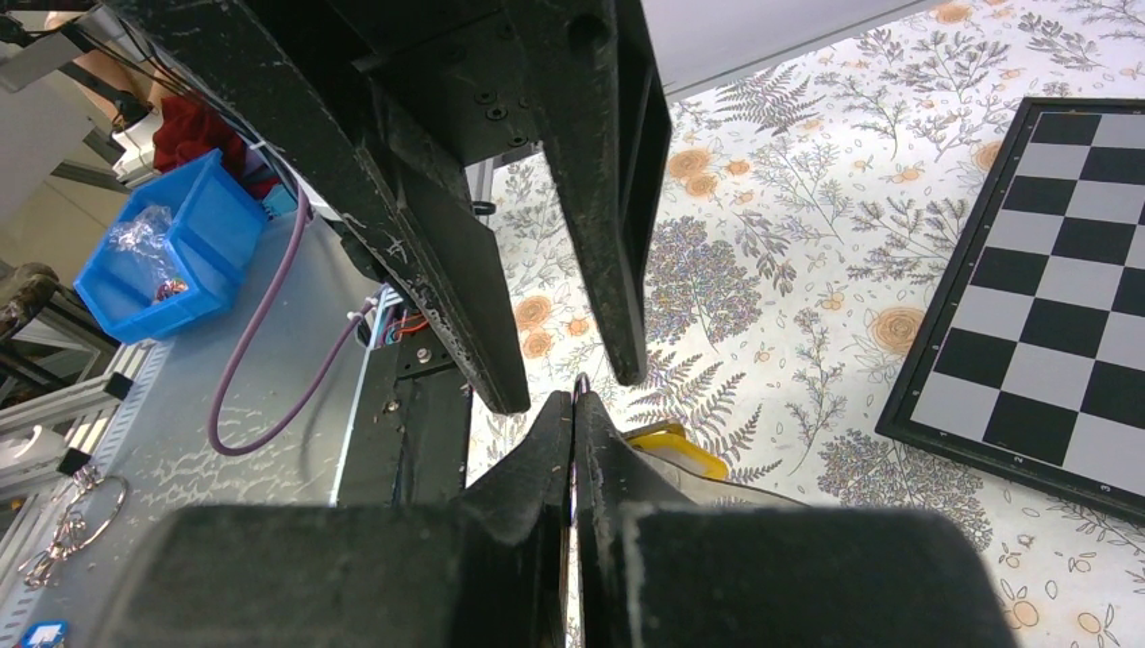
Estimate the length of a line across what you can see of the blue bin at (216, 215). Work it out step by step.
Physical size ~ 24.6 cm
Opposite edges: (94, 315), (250, 198)
Size in the image = sqrt((250 - 94)**2 + (315 - 198)**2) = 195 px
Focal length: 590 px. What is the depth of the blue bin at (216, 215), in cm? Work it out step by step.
Depth = focal length * physical size / size in the image = 590 * 24.6 / 195 = 74.4 cm
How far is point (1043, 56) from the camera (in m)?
0.498
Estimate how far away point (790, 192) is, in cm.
51.1
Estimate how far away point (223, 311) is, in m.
0.751
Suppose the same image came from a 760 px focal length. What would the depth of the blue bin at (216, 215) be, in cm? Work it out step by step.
Depth = focal length * physical size / size in the image = 760 * 24.6 / 195 = 95.9 cm
